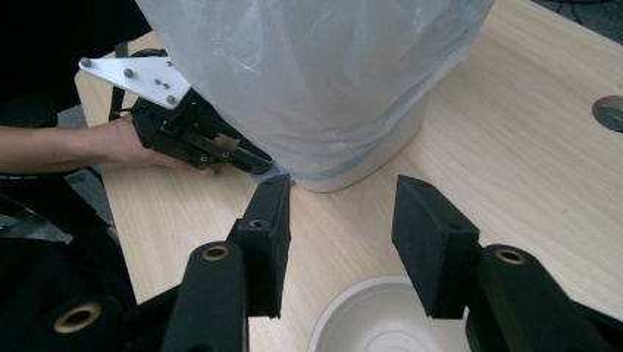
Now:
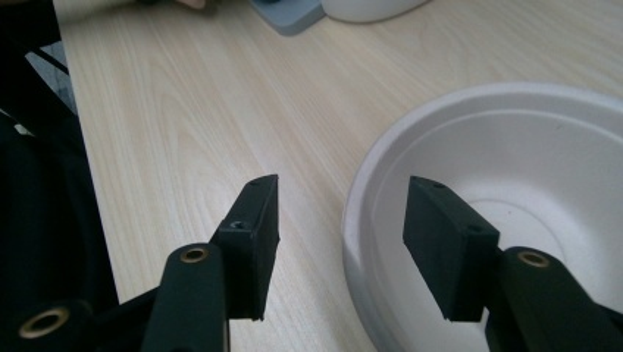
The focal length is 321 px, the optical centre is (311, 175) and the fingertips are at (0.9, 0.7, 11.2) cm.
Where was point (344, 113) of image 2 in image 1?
[310, 264]
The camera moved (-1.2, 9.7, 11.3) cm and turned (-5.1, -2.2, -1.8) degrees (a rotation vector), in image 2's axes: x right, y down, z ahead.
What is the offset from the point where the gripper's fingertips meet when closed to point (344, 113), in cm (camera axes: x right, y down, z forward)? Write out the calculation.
Same point in image 1: (310, 264)
Lens distortion: small
With the camera's turn undone = (310, 264) rotated by (5.1, 2.2, 1.8) degrees = (320, 234)
Parallax in y = 234 - 113 = 121 px
Pixels from centre = 234 - 175 = 59 px
Depth = (focal length * move down - pixels from centre * move ahead) / parallax = (321 * 9.7 - 59 * 11.3) / 121 = (3113.7 - 666.7) / 121 = 2447 / 121 = 20.2 cm
Right of the camera = (x - centre x) * depth / focal length = (344 - 311) * 20.2 / 321 = 2.1 cm
Down from the camera = (y - centre y) * depth / focal length = (113 - 175) * 20.2 / 321 = -3.9 cm
Offset = (right, down, depth) - fingertips = (2.1, -3.9, 20.2) - (0.9, 0.7, 11.2) = (1.2, -4.6, 9.0) cm
If I closed now, would that point be between the fingertips? no
